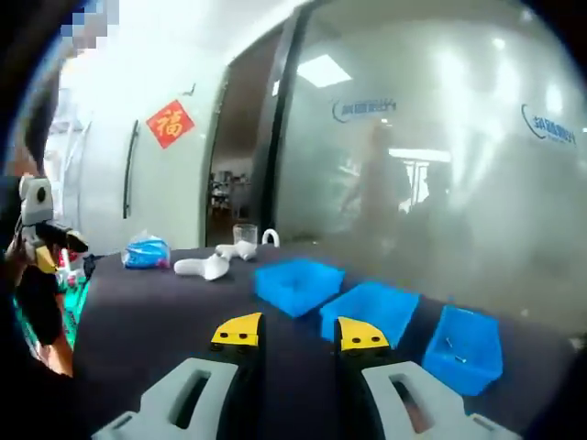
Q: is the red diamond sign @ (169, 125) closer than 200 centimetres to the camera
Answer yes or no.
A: Yes
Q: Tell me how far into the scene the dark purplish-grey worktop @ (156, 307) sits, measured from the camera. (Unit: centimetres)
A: Around 23.6 centimetres
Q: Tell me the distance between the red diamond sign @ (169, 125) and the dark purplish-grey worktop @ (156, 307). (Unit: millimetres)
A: Around 1567 millimetres
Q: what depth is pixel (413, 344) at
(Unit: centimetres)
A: Around 23.2 centimetres
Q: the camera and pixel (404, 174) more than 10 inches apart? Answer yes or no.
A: Yes
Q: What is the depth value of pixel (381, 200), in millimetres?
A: Around 521 millimetres
